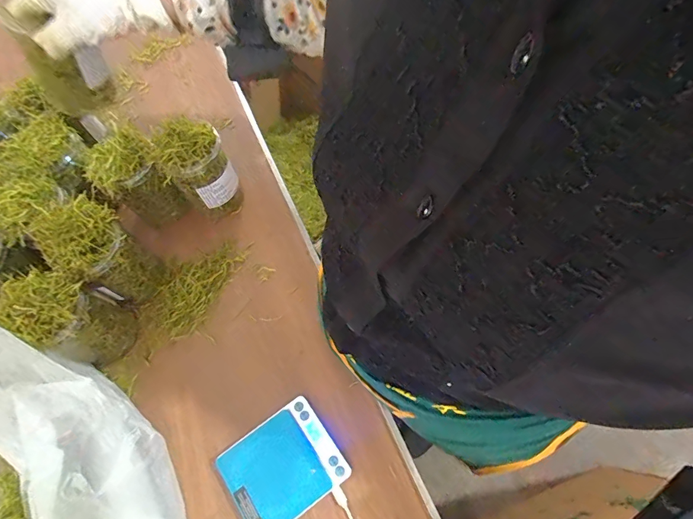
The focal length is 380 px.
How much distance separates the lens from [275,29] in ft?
1.331

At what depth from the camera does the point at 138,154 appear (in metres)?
0.484

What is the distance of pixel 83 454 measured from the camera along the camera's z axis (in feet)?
1.132

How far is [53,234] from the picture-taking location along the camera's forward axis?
16.69 inches

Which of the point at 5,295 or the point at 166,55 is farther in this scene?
the point at 166,55

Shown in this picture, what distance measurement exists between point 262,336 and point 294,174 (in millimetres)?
806

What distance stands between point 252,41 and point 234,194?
0.721 feet

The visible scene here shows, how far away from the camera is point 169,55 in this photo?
728mm

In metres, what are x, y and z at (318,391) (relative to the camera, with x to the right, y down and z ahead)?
(-0.036, 0.164, 0.469)

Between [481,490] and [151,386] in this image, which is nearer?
[151,386]

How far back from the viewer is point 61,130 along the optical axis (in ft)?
1.661

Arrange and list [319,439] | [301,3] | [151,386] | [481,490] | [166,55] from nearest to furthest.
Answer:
[301,3] < [319,439] < [151,386] < [166,55] < [481,490]

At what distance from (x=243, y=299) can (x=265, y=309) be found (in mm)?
36

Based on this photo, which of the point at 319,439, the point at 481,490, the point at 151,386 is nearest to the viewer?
the point at 319,439

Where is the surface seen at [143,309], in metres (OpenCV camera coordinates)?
(-0.286, 0.071, 0.526)

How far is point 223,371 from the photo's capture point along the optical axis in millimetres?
492

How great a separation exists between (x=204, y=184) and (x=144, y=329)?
21.6 centimetres

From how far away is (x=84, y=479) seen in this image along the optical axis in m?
0.334

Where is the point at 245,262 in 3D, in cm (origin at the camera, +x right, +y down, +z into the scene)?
(-14.8, 0.5, 55.4)

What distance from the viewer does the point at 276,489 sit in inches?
16.43

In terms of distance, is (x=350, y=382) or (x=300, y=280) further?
(x=300, y=280)

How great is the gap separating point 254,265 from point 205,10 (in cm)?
30.6

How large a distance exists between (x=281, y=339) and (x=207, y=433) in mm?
144
